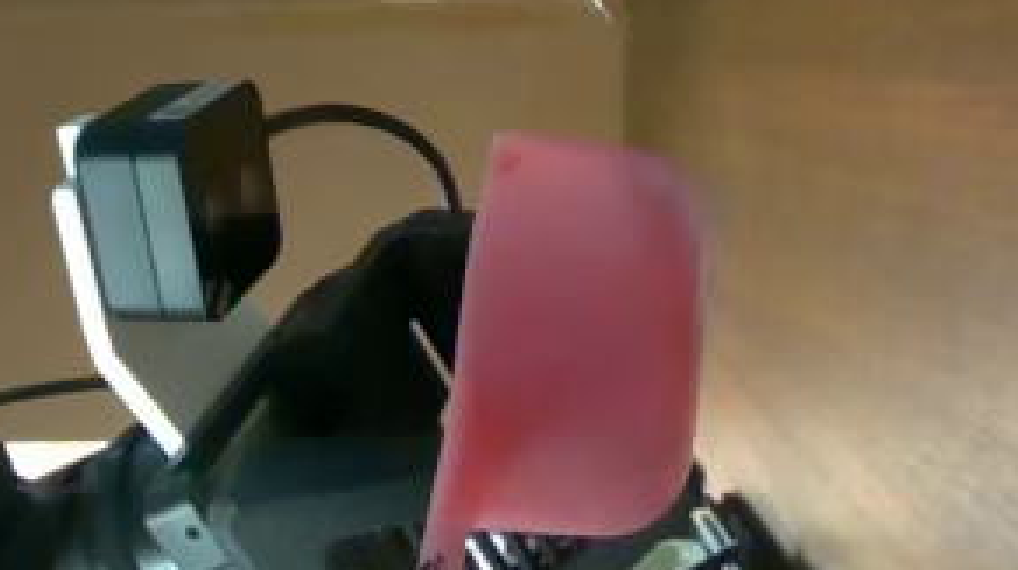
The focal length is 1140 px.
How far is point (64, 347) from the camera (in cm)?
103.3
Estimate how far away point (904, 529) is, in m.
0.465
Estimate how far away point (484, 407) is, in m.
0.108
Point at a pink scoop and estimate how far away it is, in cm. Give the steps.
Position in the image: (571, 421)
Edge pixels: (553, 534), (612, 147)
Size in the image = √((612 - 553)² + (534 - 147)²) = 391 px
Actual size ≈ 3.9 cm
Depth = focal length · actual size / size in the image = 1140 · 3.9 / 391 = 11.4 cm
